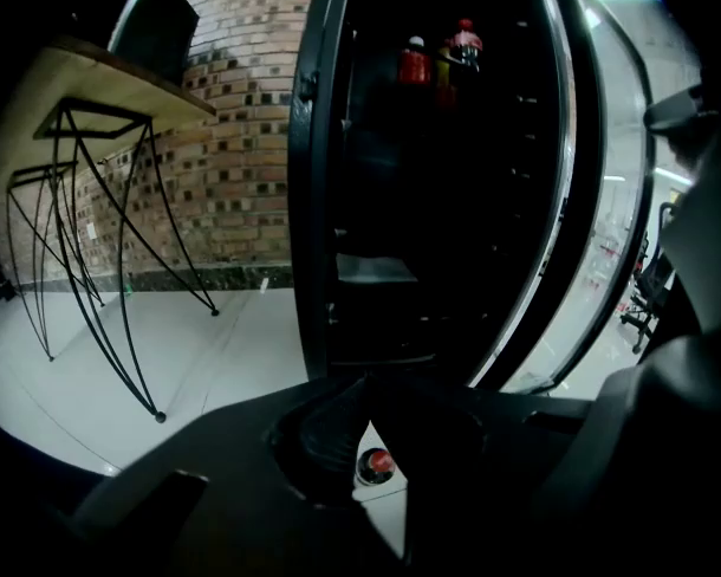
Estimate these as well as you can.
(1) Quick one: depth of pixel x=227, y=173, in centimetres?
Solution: Depth: 52 centimetres.
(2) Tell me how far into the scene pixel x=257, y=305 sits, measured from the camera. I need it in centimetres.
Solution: The depth is 70 centimetres.
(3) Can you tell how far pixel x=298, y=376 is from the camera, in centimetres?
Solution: It's roughly 54 centimetres from the lens.
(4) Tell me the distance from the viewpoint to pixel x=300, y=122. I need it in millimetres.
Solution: The camera is 112 millimetres from pixel x=300, y=122.
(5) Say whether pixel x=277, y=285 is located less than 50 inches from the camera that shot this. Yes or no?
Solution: yes
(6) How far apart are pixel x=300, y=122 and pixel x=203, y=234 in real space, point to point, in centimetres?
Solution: Somewhere around 80 centimetres.
